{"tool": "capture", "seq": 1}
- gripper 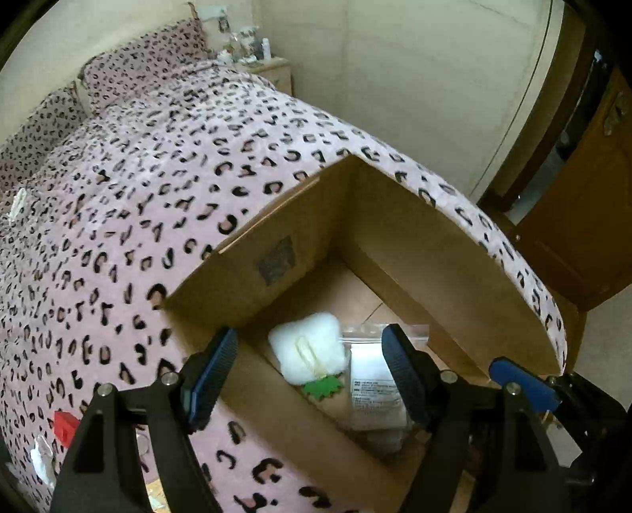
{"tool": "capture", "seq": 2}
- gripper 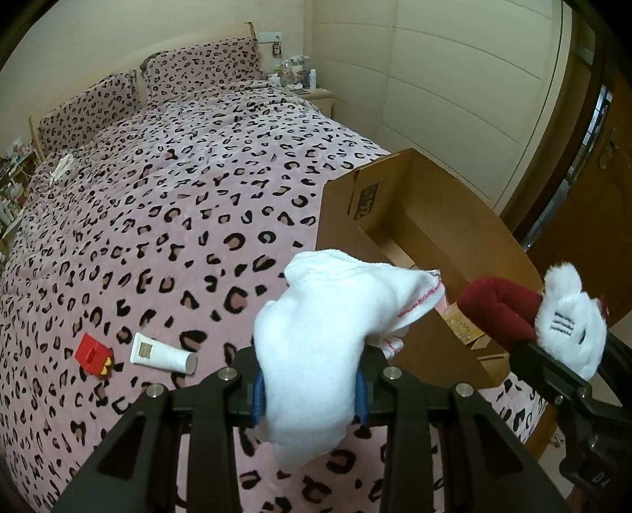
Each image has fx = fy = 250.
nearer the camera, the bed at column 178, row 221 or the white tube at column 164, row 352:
white tube
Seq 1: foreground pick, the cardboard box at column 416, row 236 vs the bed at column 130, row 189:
cardboard box
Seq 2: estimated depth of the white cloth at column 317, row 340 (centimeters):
8.2
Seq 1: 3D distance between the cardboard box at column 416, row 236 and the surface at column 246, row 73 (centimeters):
95.1
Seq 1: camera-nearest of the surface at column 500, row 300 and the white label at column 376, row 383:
surface at column 500, row 300
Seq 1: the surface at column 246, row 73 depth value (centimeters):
72.1
